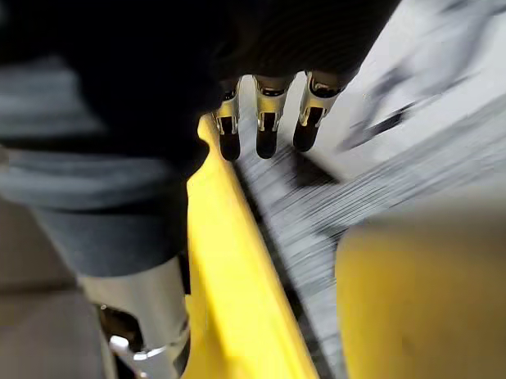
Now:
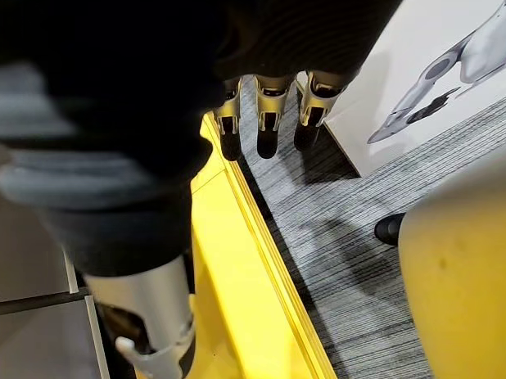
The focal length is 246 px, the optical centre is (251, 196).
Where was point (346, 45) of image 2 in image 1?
on the gripper
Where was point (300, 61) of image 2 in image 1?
on the gripper
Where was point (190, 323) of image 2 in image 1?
on the gripper
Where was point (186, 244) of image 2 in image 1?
on the gripper
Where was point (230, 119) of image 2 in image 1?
on the gripper
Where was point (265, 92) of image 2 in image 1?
on the gripper
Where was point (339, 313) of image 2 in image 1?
[323, 310]
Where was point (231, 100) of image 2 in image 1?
on the gripper
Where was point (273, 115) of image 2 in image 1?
on the gripper
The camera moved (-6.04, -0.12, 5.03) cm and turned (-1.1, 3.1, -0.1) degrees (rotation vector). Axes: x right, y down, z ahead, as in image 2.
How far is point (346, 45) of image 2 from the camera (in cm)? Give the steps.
Match in image 1: it moves with the camera, so can't triangulate
Depth ≈ 6.1 cm
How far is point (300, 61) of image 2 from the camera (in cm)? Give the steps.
Match in image 1: it moves with the camera, so can't triangulate
Depth ≈ 6.3 cm
